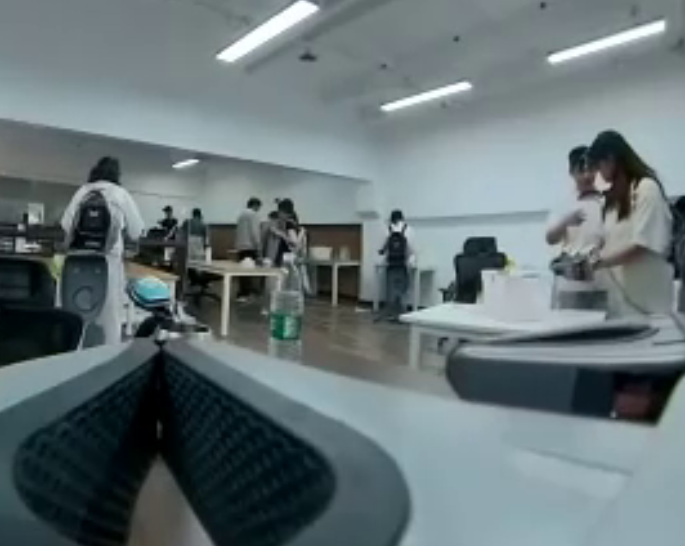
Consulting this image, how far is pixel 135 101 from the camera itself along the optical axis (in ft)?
12.115

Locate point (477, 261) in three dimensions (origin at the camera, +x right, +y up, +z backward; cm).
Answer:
(136.4, 8.2, -427.5)

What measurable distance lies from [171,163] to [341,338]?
11.118 feet

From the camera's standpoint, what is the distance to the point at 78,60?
10.122 ft

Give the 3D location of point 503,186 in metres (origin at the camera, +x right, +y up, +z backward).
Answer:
(2.375, 1.128, -5.943)

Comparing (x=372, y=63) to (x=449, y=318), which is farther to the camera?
(x=372, y=63)

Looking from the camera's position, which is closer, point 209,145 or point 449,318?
point 449,318

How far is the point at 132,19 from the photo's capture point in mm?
3286

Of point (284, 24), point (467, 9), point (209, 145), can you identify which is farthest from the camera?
point (209, 145)

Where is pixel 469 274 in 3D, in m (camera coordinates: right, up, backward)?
(1.296, -0.040, -4.331)

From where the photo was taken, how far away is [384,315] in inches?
249.43

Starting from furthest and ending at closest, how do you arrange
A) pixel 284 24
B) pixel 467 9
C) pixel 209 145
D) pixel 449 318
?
1. pixel 209 145
2. pixel 467 9
3. pixel 284 24
4. pixel 449 318

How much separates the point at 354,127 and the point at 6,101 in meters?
5.449

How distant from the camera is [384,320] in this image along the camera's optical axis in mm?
6042

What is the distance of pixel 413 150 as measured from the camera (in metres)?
6.492

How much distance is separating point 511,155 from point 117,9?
5660mm

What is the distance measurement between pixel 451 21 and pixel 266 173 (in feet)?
11.165

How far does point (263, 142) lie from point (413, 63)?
231.5cm

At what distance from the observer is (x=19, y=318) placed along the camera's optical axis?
2.480 feet

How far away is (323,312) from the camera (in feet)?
20.585

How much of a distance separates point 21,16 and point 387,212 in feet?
19.978

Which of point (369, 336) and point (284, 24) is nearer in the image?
point (284, 24)

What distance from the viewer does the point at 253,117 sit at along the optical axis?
5.035 metres
